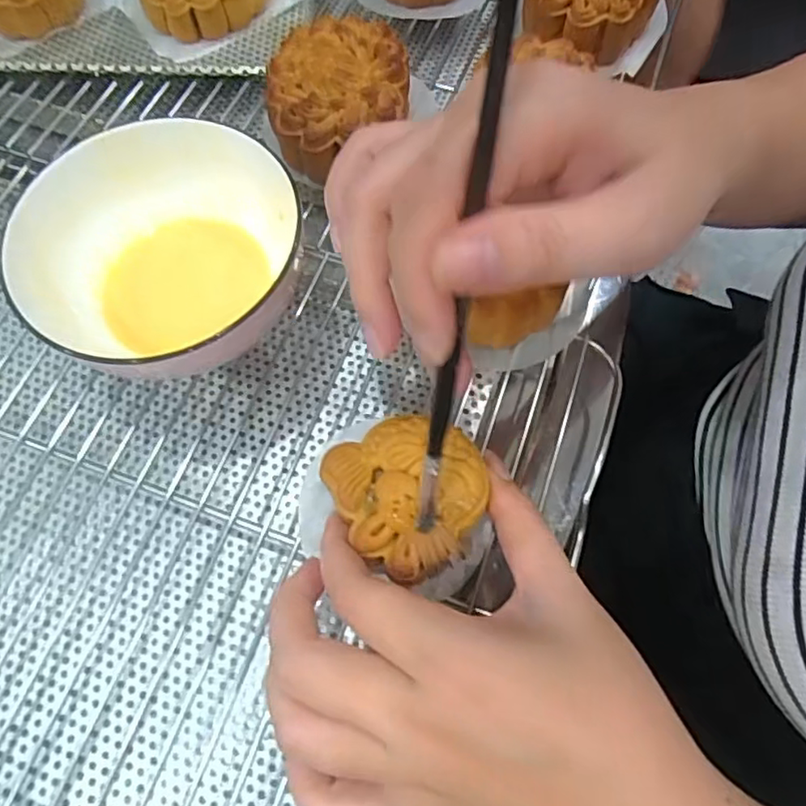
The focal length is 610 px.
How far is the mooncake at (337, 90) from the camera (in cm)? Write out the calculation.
Edges: (322, 16), (322, 185)
Real size: about 9.0 cm
Size in pixels = 185 - 16 = 169 px
Distance = focal length * real size / size in pixels = 610 * 9.0 / 169 = 32.5 cm
